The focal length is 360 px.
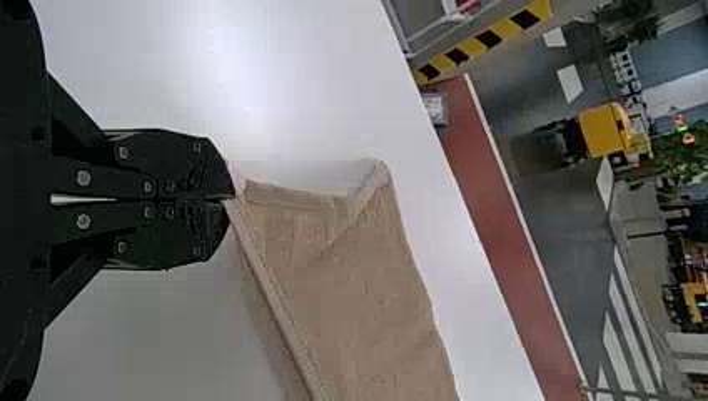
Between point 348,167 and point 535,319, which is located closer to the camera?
point 348,167

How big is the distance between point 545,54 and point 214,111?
6.21 metres

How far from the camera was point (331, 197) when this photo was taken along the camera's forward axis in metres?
0.37

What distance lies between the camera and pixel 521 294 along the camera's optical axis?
8.670 ft

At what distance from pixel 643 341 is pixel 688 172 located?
12.269ft

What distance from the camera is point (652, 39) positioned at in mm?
10741

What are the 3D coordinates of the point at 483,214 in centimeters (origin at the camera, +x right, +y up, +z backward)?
(89.4, -10.9, -249.9)

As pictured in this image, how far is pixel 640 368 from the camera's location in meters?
4.64

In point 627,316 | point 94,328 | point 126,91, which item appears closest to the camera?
point 94,328

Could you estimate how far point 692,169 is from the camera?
6.73 m

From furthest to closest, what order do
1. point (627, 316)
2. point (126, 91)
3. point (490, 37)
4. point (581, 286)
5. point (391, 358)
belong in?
point (627, 316) > point (581, 286) > point (490, 37) > point (391, 358) > point (126, 91)

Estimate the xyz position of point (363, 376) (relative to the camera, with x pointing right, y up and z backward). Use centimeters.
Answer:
(0.9, -17.1, -34.5)

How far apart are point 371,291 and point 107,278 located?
23.6cm

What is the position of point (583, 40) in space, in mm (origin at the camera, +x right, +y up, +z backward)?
(5590, 3853, -8723)

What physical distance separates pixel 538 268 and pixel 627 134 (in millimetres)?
2210

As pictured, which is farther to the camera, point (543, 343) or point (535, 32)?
point (543, 343)

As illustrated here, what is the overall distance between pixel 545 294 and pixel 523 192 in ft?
2.90

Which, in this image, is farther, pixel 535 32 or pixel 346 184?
pixel 535 32

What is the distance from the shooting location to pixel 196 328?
0.833ft

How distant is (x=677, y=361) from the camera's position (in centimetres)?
583.2

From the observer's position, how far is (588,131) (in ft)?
13.21

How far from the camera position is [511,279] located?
2.58m

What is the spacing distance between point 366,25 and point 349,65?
0.09 meters
